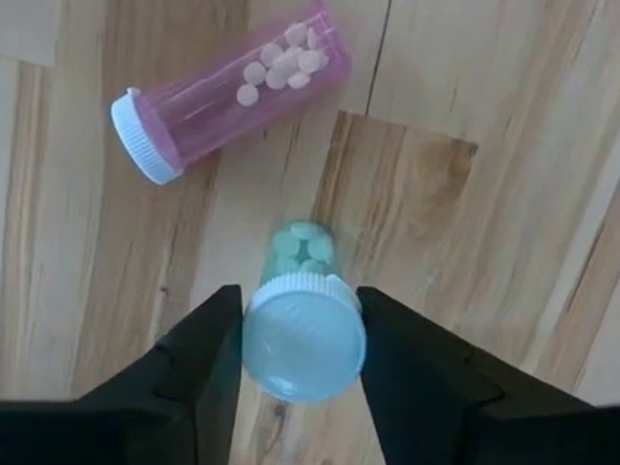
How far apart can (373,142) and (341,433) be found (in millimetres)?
108

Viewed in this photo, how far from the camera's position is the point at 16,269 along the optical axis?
0.521 feet

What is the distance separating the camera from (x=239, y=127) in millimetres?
138

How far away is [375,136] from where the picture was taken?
15.1 cm

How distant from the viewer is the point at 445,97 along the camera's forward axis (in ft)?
0.49

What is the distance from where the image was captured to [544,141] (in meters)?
0.15

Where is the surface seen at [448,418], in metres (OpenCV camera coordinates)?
(0.019, 0.026, 0.068)

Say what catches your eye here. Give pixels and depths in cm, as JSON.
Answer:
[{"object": "green medicine bottle", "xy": [301, 344], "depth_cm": 9.8}, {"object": "pink bottle", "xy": [228, 91], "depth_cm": 13.5}]

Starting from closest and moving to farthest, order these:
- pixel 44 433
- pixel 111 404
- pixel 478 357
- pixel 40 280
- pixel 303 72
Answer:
pixel 44 433
pixel 111 404
pixel 478 357
pixel 303 72
pixel 40 280

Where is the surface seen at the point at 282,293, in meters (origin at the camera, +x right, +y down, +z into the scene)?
(-0.006, 0.012, 0.096)

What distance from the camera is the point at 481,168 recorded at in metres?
0.15

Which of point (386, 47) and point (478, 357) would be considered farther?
point (386, 47)

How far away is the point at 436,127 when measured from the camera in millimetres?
151

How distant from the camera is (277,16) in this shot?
0.14m

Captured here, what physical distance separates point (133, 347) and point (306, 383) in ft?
0.31

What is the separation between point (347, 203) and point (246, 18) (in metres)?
0.07

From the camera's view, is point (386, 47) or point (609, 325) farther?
point (609, 325)

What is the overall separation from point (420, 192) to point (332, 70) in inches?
1.90
